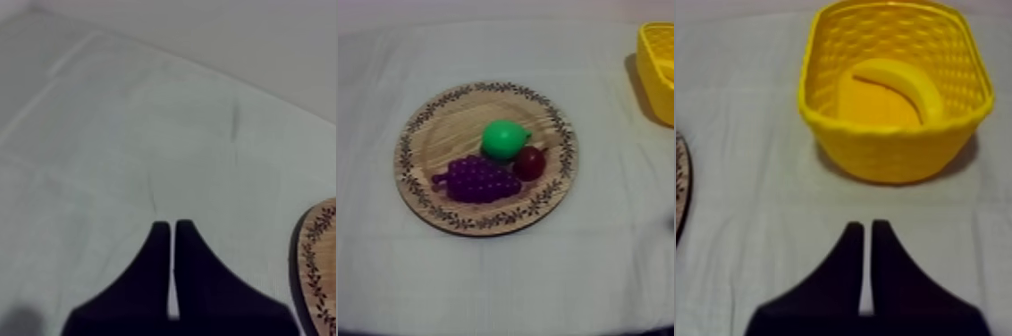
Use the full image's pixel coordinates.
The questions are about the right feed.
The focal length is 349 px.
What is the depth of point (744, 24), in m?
0.531
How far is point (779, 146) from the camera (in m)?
0.393
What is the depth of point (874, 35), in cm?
43.1
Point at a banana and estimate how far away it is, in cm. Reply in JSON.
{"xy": [906, 84], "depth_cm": 44.1}
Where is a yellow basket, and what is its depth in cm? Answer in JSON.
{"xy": [892, 147], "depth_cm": 29.2}
